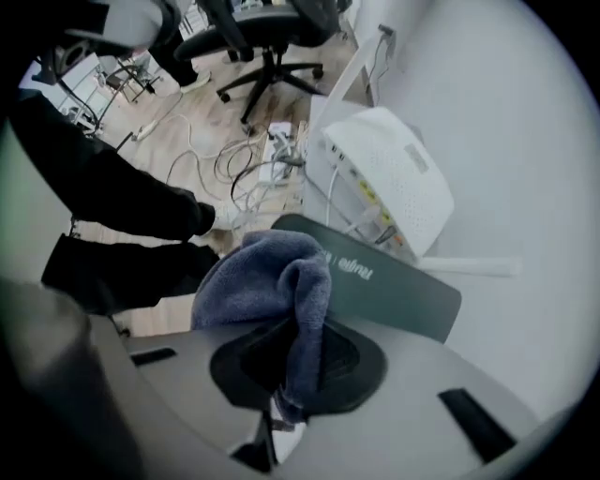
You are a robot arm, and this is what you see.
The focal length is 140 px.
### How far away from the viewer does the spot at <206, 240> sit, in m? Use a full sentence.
From where the picture was taken, the spot at <206, 240> is about 0.550 metres away.

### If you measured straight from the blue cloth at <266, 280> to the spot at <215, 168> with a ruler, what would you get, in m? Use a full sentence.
Taking depth into account, the blue cloth at <266, 280> and the spot at <215, 168> are 0.726 metres apart.

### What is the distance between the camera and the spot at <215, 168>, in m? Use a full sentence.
The distance between the lens and the spot at <215, 168> is 0.577 metres.

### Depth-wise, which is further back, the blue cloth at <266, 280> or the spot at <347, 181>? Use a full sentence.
Of the blue cloth at <266, 280> and the spot at <347, 181>, the camera is farther from the spot at <347, 181>.

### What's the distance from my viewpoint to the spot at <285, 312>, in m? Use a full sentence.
As far as I can tell, the spot at <285, 312> is 0.093 metres from the camera.

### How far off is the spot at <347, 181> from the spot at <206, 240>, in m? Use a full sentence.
From the spot at <206, 240> to the spot at <347, 181> it is 0.616 metres.

